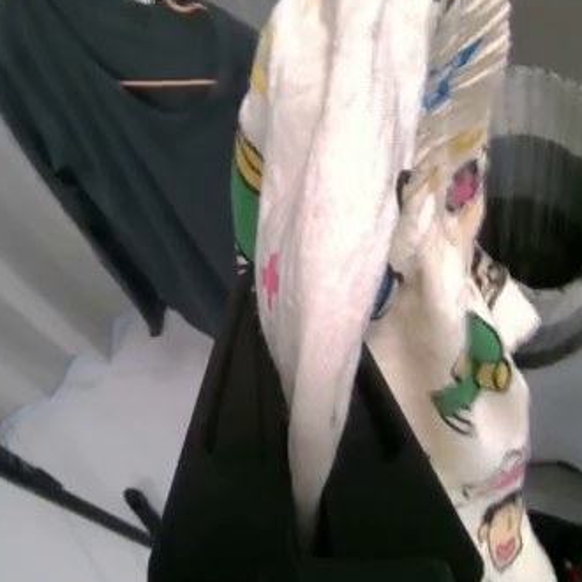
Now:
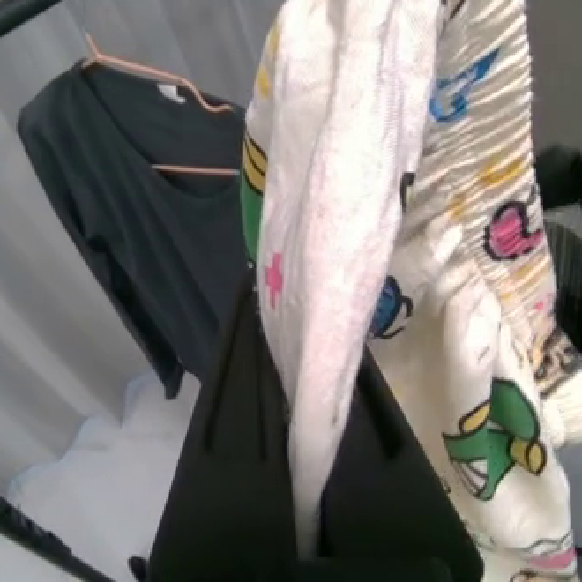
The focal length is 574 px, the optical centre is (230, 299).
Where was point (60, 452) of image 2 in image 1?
[51, 391]
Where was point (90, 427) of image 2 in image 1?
[79, 365]
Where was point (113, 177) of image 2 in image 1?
[77, 97]
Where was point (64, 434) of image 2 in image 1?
[53, 373]
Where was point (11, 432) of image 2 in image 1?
out of view
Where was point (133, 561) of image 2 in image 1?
[128, 493]
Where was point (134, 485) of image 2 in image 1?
[125, 420]
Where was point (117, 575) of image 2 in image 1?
[112, 508]
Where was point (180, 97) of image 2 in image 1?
out of view
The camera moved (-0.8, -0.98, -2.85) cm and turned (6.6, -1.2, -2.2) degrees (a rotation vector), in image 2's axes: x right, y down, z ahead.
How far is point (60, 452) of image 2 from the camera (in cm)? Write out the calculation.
Match in image 1: (51, 391)
Lens distortion: small
With the camera's turn undone = (51, 391) rotated by (-6.6, 1.2, 2.2) degrees = (55, 453)
Parallax in x = 55 - 60 = -5 px, too small to triangulate
Estimated depth ~ 156.3 cm
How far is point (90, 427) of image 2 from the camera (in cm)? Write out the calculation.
Match in image 1: (79, 365)
Lens distortion: small
With the camera's turn undone = (79, 365) rotated by (-6.6, 1.2, 2.2) degrees = (85, 427)
Parallax in x = 85 - 90 = -5 px, too small to triangulate
Estimated depth ~ 159.9 cm
